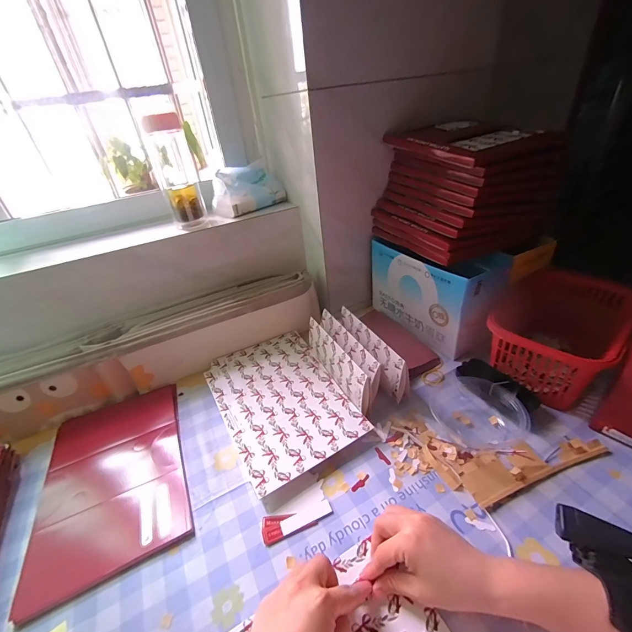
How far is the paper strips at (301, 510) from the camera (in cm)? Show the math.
Edges: (262, 539), (326, 497)
True span ~ 9.0 cm
Span in the image = sqrt((326 - 262)**2 + (539 - 497)**2) = 77 px
Focal length ~ 320 px
Distance = focal length * true span / span in the image = 320 * 9.0 / 77 = 37.4 cm
